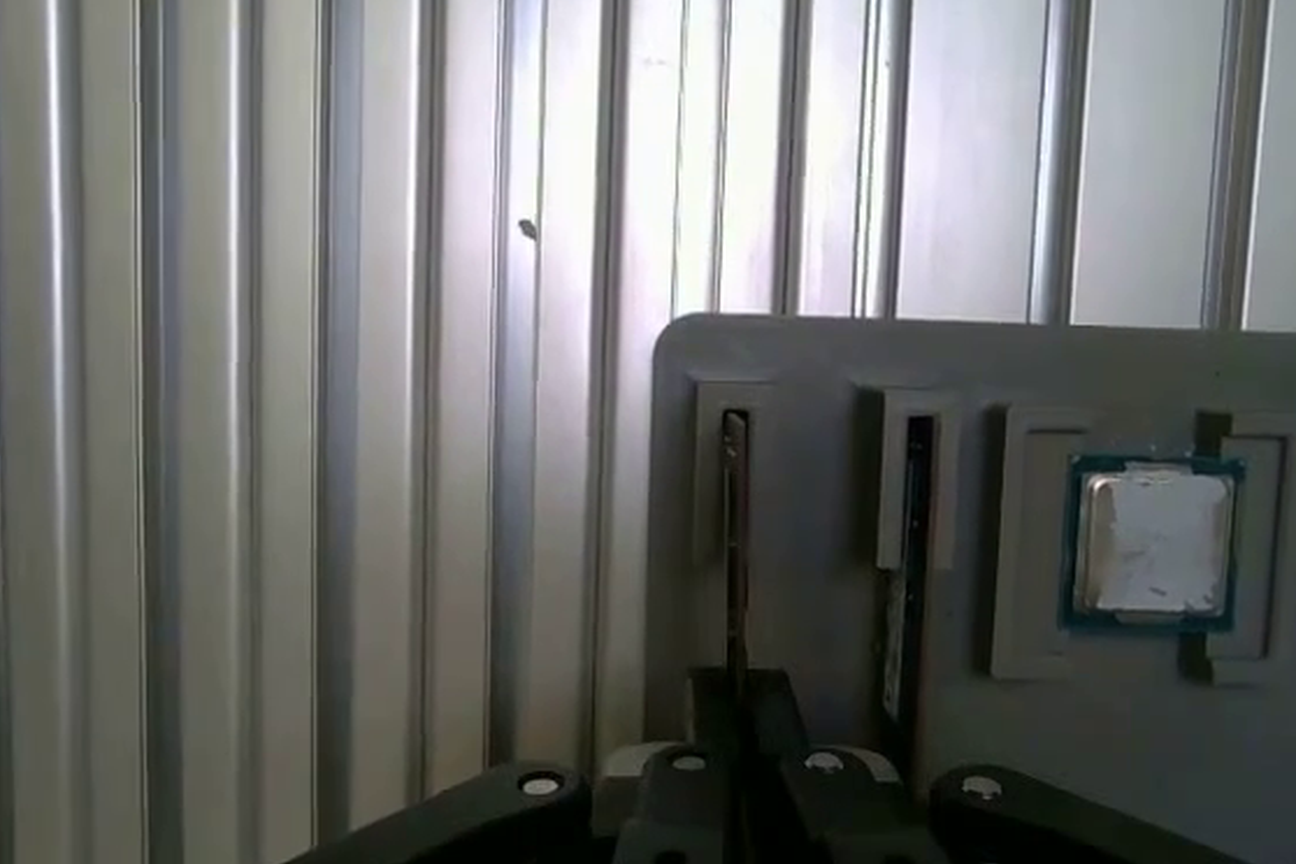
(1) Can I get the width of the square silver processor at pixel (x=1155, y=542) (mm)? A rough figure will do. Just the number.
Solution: 32
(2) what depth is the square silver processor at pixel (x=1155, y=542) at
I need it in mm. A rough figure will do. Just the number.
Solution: 187
